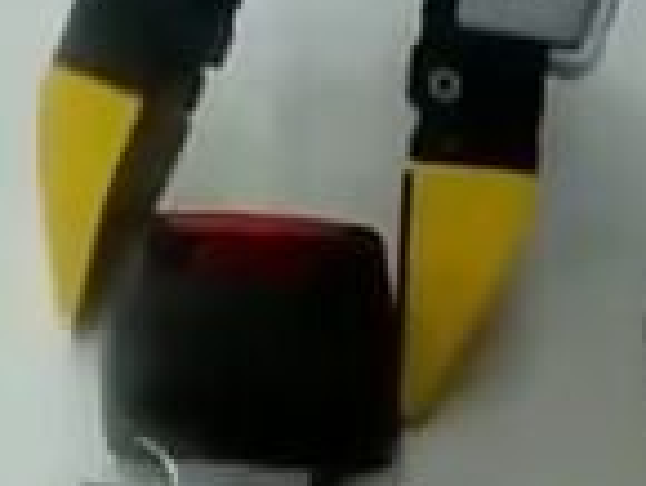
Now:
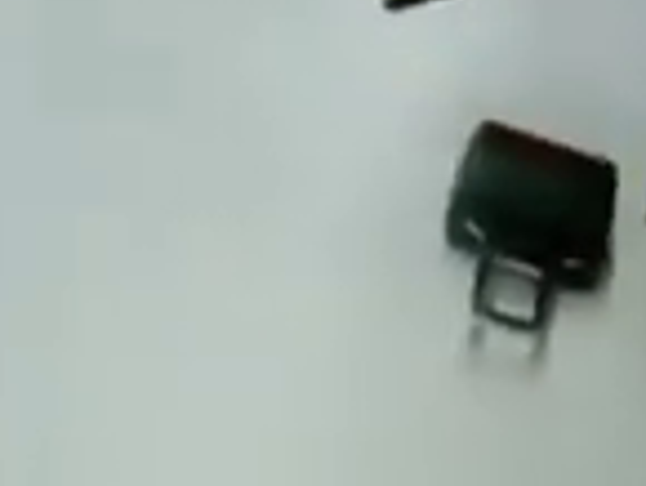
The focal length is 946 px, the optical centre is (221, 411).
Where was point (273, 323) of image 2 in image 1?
hidden
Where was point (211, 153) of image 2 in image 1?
out of view
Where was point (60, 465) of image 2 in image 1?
out of view
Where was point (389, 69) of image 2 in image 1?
out of view
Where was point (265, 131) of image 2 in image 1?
out of view
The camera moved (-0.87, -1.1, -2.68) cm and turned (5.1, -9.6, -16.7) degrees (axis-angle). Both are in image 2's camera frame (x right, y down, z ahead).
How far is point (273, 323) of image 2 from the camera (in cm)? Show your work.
Same point in image 1: hidden, so can't triangulate
Depth by eye ~ 24.5 cm
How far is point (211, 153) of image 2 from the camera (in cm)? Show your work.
Same point in image 1: out of view, so can't triangulate
Depth by eye ~ 29.8 cm
